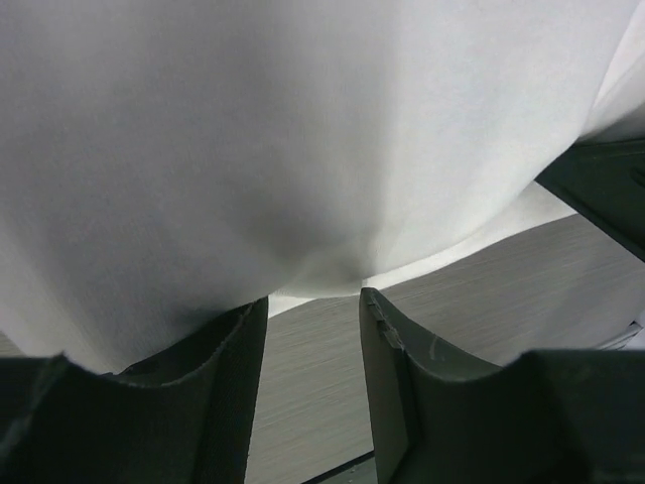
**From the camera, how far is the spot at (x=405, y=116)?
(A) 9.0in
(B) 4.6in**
B

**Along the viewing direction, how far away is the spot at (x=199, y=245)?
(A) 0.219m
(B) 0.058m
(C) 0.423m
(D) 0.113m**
D

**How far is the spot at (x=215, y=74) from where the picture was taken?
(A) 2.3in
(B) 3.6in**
B

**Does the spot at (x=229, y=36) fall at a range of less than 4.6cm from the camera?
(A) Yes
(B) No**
B

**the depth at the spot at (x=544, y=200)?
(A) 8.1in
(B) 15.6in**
A

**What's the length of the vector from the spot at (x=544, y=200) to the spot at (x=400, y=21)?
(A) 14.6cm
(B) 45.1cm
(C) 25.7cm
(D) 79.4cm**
A

